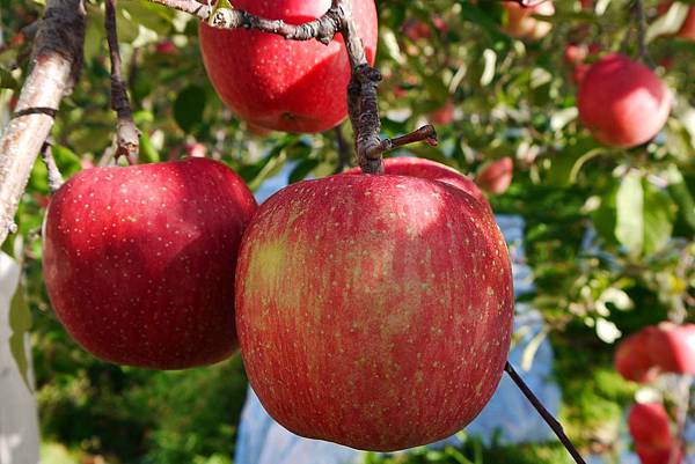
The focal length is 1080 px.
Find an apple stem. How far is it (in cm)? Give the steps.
Pixel: (51, 167)
Endpoints: (45, 141), (57, 190)
Size in the image = sqrt((57 - 45)^2 + (190 - 141)^2) = 50 px
Physical size: about 2.2 cm
Depth = focal length * physical size / size in the image = 1080 * 2.2 / 50 = 47.5 cm
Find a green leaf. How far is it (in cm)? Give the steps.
Pixel: (630, 213)
Endpoints: (630, 171), (630, 253)
Size in the image = 253 - 171 = 82 px
Physical size: about 6.2 cm
Depth = focal length * physical size / size in the image = 1080 * 6.2 / 82 = 81.7 cm
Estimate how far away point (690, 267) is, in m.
1.06
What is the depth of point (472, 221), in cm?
41.4
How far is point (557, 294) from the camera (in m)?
1.07
